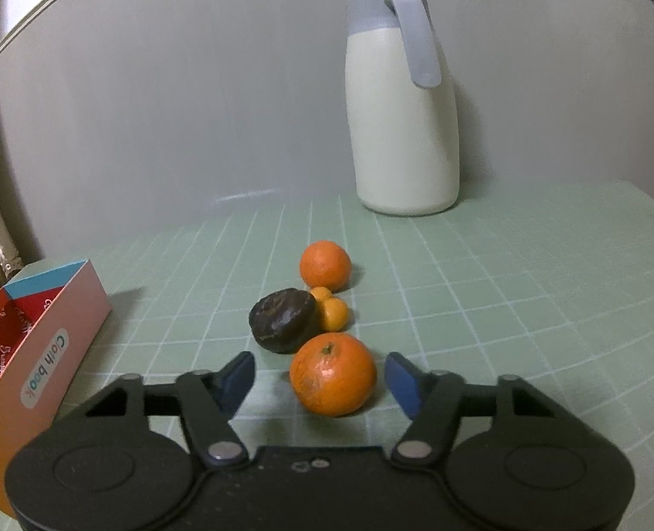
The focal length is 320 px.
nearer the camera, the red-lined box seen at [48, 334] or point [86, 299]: red-lined box seen at [48, 334]
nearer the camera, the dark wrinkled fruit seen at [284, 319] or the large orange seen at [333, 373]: large orange
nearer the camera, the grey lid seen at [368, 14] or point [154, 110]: grey lid seen at [368, 14]
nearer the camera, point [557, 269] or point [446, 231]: point [557, 269]
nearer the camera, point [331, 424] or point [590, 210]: point [331, 424]
